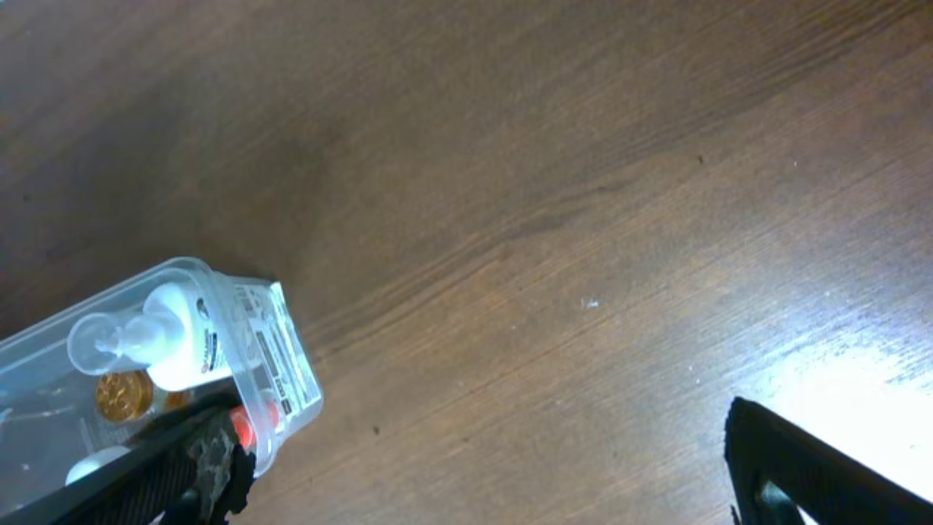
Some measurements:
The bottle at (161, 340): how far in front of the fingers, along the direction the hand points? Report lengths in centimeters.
About 14.1 cm.
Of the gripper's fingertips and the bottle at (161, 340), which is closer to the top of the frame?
The bottle at (161, 340).
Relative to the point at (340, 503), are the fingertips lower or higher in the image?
Higher.
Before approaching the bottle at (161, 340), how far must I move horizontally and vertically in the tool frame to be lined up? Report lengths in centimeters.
Left by 16.5 cm, down by 7.4 cm.
